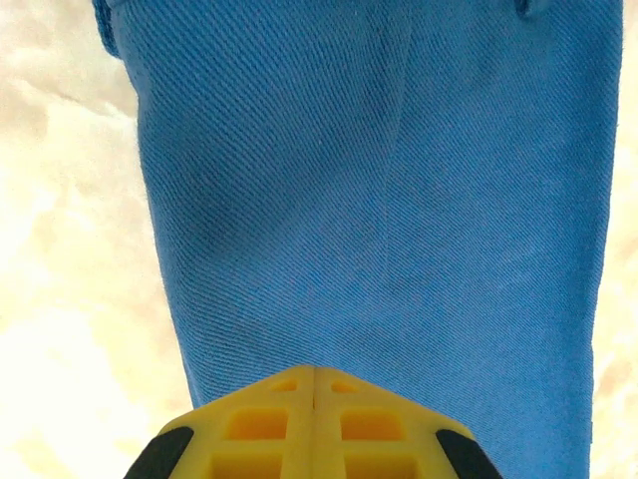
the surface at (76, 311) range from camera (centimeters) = 13.8
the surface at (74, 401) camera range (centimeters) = 14.8
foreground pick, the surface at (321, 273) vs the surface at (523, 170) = surface at (321, 273)
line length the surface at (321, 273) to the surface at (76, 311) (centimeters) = 8.9
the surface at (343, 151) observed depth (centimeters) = 14.4
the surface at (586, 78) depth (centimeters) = 16.8
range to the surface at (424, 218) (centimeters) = 16.6
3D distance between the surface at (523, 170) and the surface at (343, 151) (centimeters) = 9.1
